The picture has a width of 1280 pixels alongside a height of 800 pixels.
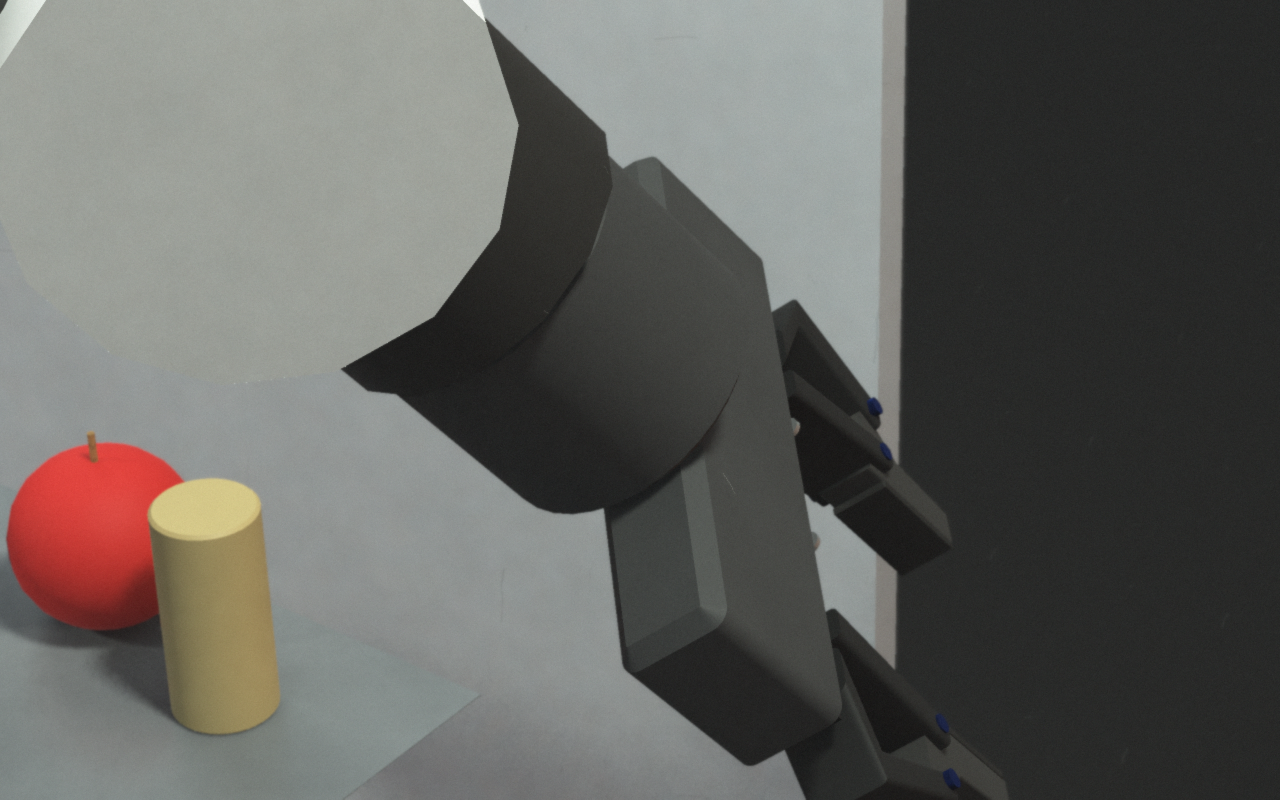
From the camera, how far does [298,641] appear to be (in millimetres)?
1036

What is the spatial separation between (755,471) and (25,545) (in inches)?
15.85

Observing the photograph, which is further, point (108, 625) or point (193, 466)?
point (193, 466)

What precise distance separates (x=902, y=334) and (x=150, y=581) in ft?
6.381

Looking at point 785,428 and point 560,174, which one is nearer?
point 560,174

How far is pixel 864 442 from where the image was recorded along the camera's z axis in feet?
2.469

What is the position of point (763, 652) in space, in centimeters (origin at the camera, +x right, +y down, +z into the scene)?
(2.4, 4.9, 63.9)

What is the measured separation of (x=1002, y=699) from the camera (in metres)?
2.445

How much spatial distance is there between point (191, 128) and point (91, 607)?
483mm

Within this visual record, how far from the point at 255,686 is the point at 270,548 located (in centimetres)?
57.6

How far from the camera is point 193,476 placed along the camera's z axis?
5.142ft

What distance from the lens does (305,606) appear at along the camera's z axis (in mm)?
1569

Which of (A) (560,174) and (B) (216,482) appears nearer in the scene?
(A) (560,174)

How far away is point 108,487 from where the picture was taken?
1016 millimetres

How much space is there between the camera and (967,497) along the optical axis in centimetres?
268.7

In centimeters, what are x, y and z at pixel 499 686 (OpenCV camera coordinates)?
(-6.6, 13.4, 152.5)

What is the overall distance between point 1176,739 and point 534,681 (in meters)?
0.997

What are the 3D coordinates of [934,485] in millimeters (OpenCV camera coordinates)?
(244, 71, 2704)

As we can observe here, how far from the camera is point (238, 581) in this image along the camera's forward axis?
0.969 m

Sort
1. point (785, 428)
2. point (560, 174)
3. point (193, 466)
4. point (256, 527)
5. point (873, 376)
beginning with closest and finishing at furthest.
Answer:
point (560, 174) < point (785, 428) < point (256, 527) < point (873, 376) < point (193, 466)

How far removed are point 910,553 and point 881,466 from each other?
1.11 inches

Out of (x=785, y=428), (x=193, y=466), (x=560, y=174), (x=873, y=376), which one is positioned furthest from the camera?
(x=193, y=466)

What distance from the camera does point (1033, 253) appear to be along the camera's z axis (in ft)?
9.995
